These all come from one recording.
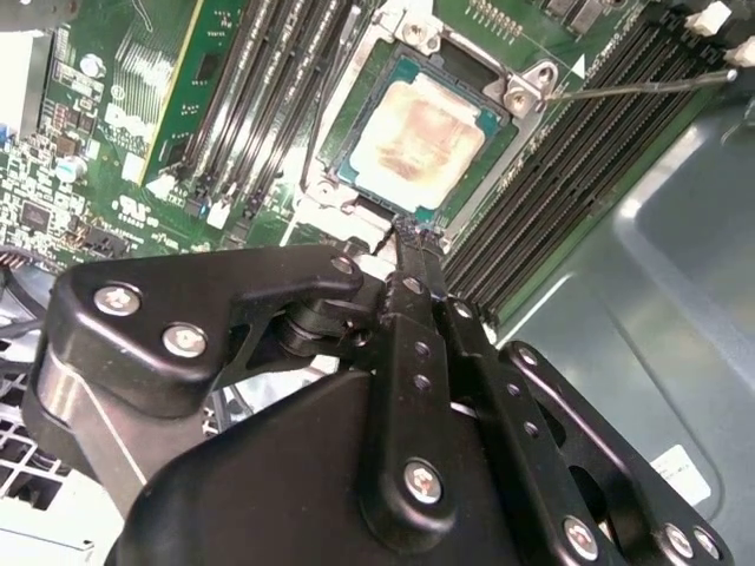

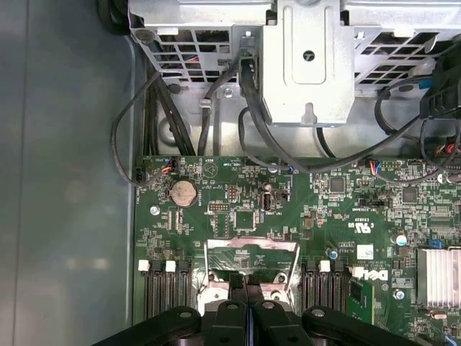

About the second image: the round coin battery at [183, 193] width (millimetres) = 21
